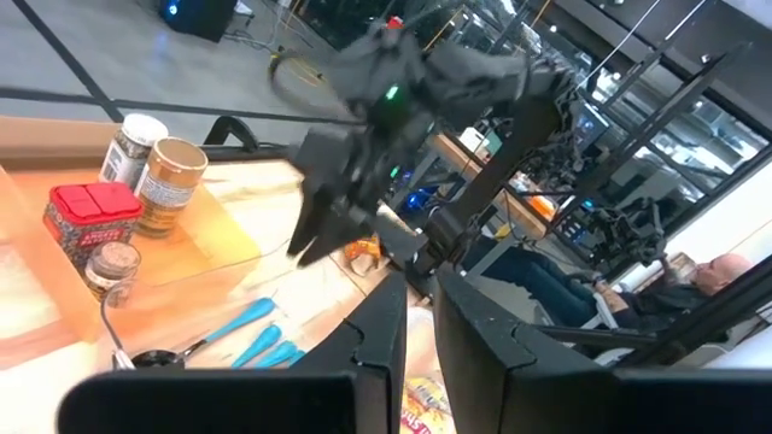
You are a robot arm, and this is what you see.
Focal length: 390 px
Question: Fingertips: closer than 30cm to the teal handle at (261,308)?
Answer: No.

